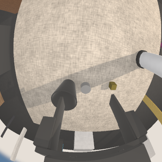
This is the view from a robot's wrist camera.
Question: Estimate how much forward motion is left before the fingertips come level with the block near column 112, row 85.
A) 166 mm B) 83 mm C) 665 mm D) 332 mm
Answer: A

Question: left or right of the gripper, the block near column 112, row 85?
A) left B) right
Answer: B

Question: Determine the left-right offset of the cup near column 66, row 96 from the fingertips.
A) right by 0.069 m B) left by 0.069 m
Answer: B

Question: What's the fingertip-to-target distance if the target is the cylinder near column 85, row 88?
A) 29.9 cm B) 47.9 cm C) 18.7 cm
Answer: C

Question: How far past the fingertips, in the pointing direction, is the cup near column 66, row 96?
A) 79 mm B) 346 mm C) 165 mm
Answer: C

